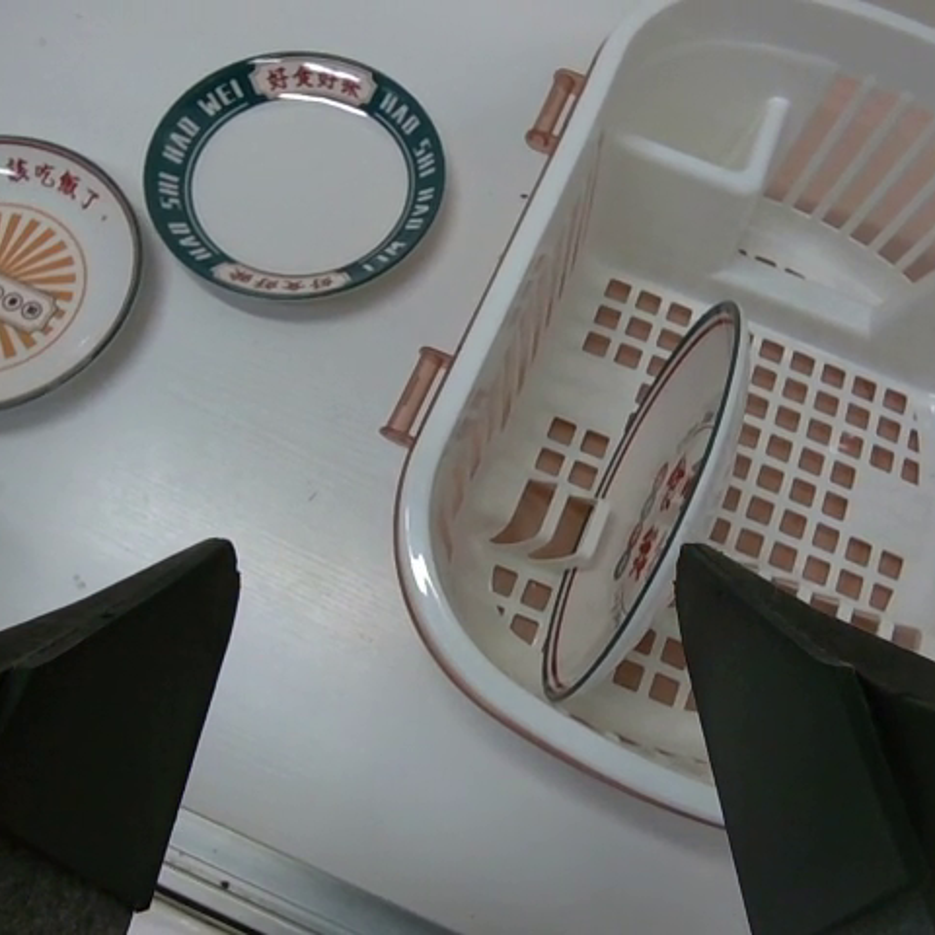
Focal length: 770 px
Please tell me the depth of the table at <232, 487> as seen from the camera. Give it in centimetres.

Around 46.3 centimetres.

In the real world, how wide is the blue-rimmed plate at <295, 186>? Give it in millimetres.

Around 199 millimetres.

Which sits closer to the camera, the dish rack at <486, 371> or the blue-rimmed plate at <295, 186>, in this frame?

The dish rack.

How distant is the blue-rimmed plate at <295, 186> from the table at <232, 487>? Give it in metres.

Around 0.215 metres.

